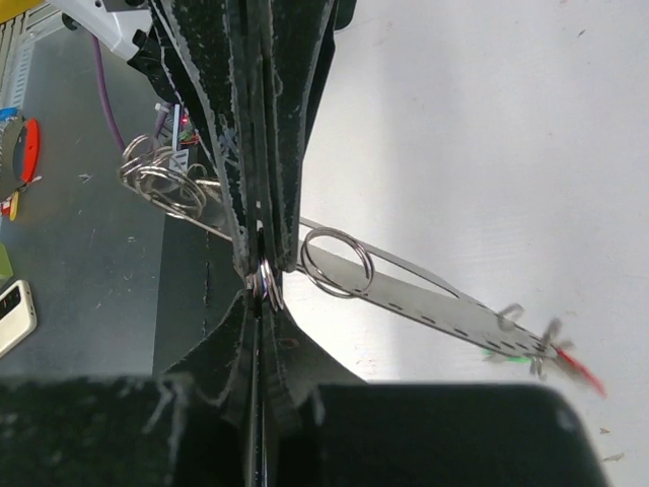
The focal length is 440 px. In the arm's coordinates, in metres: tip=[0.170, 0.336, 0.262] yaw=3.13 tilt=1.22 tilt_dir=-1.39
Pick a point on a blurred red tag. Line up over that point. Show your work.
Blurred red tag: at (592, 380)
Spot straight below the gripper: (403, 345)
Error right in the picture ≈ 0.124 m
Error up in the picture ≈ -0.028 m
Picture right, in the arm's axes = (cos(yaw), sin(yaw)) = (cos(3.13), sin(3.13)) = (-1.000, 0.012)
Picture up, in the arm's axes = (-sin(yaw), cos(yaw)) = (-0.012, -1.000)
Move = error right × picture right + error up × picture up = 0.124 × (-1.000, 0.012) + (-0.028) × (-0.012, -1.000) = (-0.124, 0.029) m
Target = tip + move = (0.170, 0.336) + (-0.124, 0.029) = (0.046, 0.365) m
Length of the move = √((-0.124)² + 0.029²) = 0.127 m
Already lined up (within 0.02 m)? 0.127 ≥ 0.02, so no
